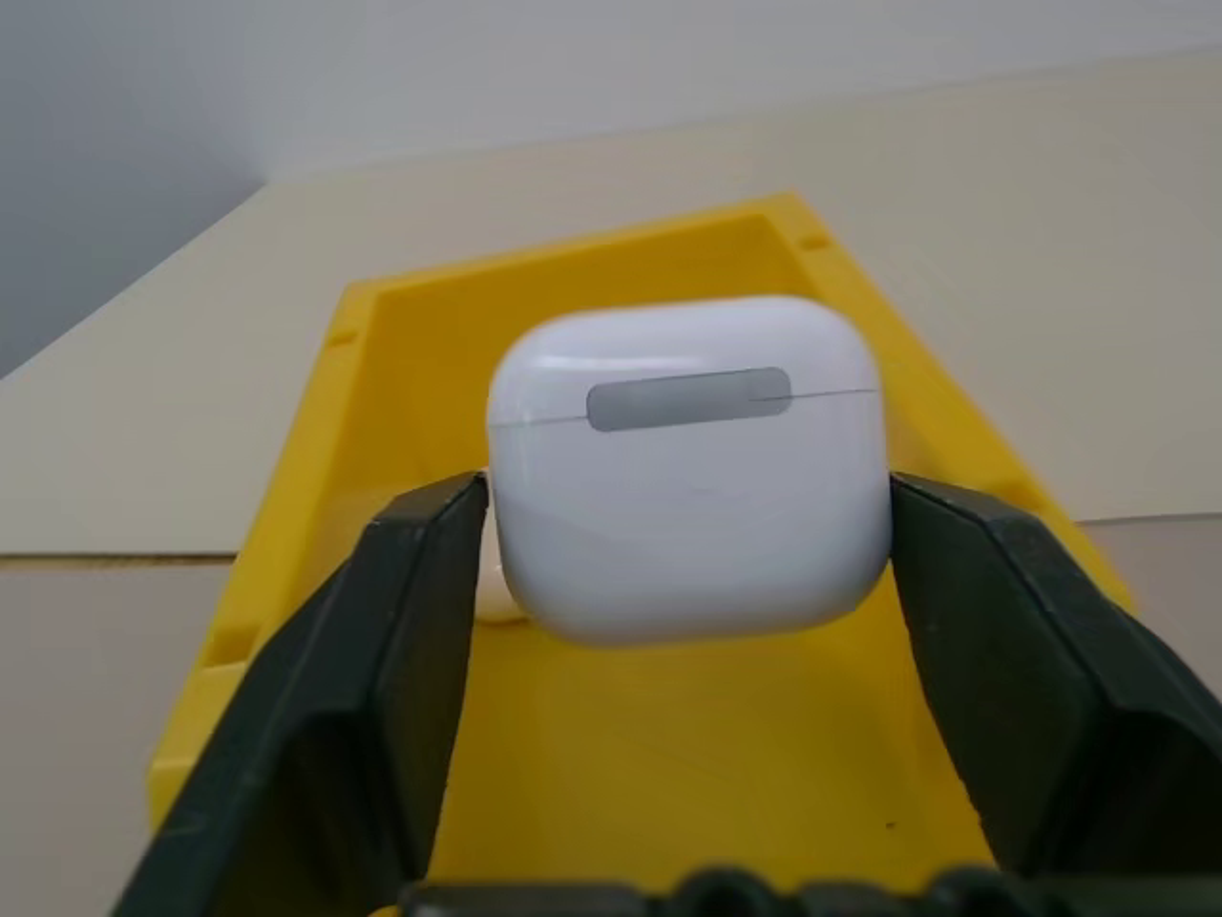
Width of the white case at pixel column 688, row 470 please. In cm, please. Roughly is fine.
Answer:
5 centimeters.
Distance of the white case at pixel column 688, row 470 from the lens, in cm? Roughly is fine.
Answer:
9 centimeters.
